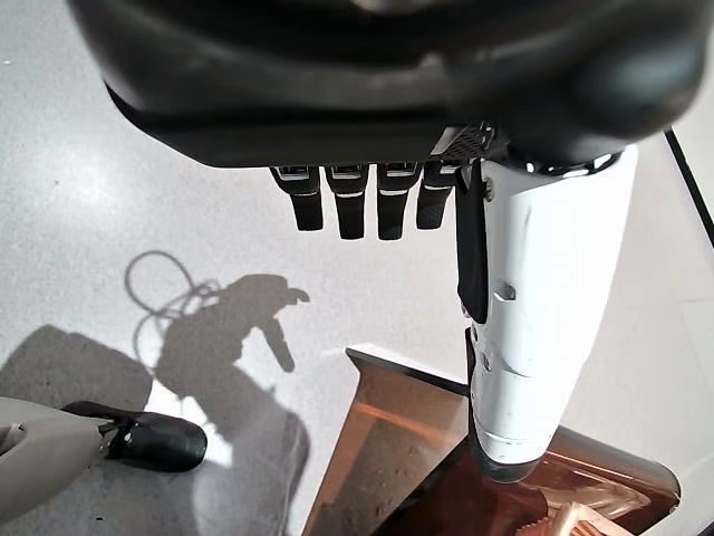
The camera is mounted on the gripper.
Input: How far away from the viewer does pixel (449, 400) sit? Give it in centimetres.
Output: 67.1 cm.
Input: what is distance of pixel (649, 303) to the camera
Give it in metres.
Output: 1.034 m.
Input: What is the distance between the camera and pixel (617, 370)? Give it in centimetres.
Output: 89.8 cm.
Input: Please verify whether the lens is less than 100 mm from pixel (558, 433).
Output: No.
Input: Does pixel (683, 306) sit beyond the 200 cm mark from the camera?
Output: No.
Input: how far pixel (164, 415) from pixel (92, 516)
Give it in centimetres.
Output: 12.5 cm.
